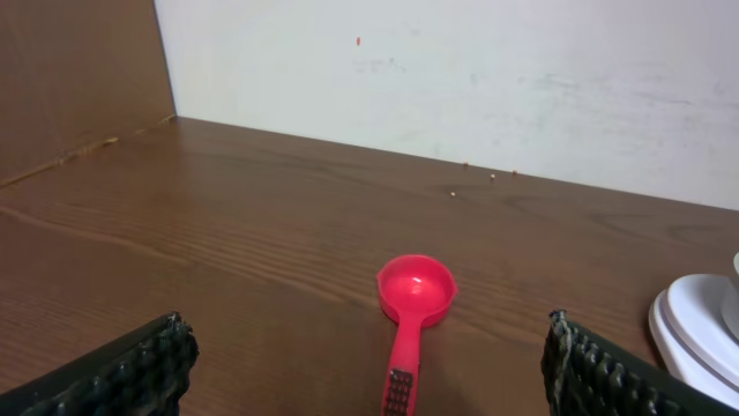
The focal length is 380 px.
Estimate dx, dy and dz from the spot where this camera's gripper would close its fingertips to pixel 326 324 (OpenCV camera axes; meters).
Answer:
(-0.037, 0.061, 0.213)

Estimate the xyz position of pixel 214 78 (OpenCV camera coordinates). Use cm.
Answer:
(-27.6, -22.7, 64.9)

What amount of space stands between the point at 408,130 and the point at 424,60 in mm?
108

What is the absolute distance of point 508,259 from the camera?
40.0cm

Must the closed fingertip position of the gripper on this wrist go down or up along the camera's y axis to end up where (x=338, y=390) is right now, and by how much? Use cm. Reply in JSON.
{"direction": "down", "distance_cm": 9.2}

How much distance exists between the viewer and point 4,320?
0.287 m

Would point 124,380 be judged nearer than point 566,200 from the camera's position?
Yes

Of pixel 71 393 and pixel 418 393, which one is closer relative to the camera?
pixel 71 393

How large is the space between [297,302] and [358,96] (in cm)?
37.9

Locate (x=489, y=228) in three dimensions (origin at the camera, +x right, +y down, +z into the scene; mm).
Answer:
(140, 24, 451)

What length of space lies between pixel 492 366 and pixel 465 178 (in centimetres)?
32.8

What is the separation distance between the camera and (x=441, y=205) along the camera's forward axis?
1.608 feet

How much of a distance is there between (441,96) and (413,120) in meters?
0.057

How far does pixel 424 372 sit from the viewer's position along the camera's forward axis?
0.277 m

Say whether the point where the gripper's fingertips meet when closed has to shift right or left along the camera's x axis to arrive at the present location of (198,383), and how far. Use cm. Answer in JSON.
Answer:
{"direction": "left", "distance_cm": 11.9}

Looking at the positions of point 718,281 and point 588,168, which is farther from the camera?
point 588,168

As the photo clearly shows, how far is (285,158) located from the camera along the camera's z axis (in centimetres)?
57.6

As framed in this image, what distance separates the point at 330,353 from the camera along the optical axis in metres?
0.285

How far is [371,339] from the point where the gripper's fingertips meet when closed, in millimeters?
216

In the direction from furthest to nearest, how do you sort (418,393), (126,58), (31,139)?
(126,58)
(31,139)
(418,393)

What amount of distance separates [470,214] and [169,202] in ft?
1.213

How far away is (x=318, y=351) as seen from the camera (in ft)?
0.935

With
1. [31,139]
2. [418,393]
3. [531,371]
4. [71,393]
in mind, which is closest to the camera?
[71,393]

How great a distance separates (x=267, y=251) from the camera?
38.5 centimetres

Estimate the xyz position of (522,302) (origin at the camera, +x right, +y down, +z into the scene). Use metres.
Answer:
(0.139, 0.087, 0.347)

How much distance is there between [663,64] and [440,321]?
1.489 ft

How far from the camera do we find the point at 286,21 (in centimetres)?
57.2
